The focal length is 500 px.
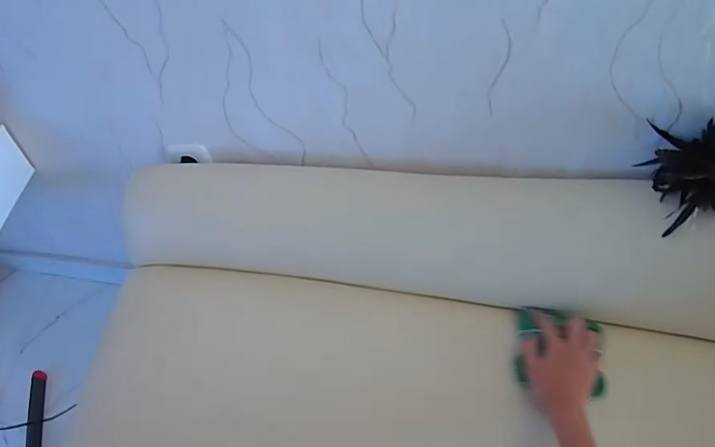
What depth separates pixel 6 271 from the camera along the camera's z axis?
1261 millimetres

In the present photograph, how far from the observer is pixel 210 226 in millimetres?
810

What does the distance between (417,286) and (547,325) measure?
0.692ft

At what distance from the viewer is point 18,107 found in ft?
2.50

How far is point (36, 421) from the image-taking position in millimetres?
973

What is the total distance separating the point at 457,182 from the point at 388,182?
0.363ft

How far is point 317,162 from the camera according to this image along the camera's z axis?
801mm

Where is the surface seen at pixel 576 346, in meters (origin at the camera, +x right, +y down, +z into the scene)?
(0.291, 0.149, 0.592)

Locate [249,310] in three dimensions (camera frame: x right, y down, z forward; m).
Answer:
(-0.171, 0.136, 0.764)

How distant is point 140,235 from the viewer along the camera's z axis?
82.2 cm

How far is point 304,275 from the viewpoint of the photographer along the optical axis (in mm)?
784

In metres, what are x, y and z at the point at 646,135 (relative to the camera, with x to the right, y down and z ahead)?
(0.404, -0.141, 0.606)

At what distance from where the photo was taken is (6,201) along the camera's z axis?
82.4 centimetres

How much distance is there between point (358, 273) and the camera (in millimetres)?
774
